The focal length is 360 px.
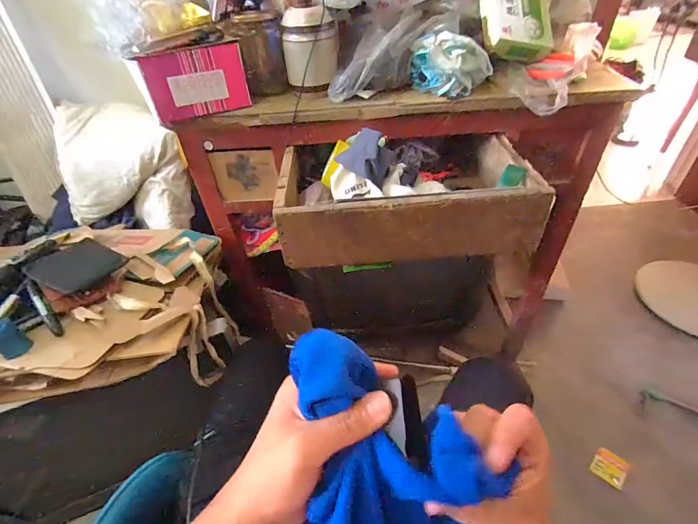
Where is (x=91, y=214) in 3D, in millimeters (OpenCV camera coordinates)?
(-682, -125, 946)

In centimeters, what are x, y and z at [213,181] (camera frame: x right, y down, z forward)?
(-27.8, -16.6, 73.3)

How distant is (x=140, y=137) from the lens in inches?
34.02

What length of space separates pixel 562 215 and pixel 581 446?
82.6cm

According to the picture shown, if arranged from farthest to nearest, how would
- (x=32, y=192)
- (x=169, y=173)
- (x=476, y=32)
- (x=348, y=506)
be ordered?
(x=32, y=192) > (x=169, y=173) > (x=476, y=32) > (x=348, y=506)

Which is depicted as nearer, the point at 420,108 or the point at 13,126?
the point at 420,108

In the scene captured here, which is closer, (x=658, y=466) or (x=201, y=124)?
(x=201, y=124)

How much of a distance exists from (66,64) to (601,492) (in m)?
1.920

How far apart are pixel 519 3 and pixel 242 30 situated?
0.480m

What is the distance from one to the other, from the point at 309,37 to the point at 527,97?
38.1 cm

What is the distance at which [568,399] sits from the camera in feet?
3.819

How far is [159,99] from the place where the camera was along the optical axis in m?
0.588

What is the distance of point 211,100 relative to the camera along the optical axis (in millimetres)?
621

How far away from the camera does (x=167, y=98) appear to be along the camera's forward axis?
0.591 meters

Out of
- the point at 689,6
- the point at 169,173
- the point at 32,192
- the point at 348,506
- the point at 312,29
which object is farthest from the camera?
the point at 689,6

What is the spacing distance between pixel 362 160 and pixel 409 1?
348 millimetres

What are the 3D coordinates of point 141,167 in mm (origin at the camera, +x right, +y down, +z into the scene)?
(-517, -237, 891)

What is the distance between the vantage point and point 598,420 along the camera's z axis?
1.090m

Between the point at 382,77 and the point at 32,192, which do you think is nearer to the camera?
the point at 382,77

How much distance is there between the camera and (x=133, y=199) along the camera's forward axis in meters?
0.948

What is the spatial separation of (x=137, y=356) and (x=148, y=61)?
1.505 feet

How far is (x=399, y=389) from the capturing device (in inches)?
8.87

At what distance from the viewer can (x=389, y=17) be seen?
0.656m
